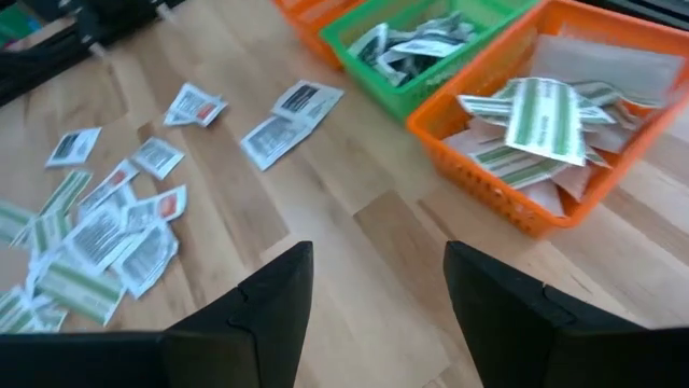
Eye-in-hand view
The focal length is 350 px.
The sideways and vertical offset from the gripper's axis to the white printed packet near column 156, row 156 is 205 millimetres to the left and 32 millimetres down.
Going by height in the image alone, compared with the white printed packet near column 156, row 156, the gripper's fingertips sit lower.
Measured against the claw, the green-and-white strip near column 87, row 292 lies left.
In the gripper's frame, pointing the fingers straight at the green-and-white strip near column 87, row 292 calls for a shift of 226 millimetres to the left and 120 millimetres down.
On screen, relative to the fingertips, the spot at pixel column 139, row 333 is lower.
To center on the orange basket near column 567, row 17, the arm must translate right.
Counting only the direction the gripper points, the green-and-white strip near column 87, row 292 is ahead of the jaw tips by 140 millimetres.
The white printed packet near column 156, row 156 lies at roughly 348 millimetres from the camera.
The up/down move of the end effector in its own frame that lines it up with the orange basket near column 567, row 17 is 86 millimetres up.
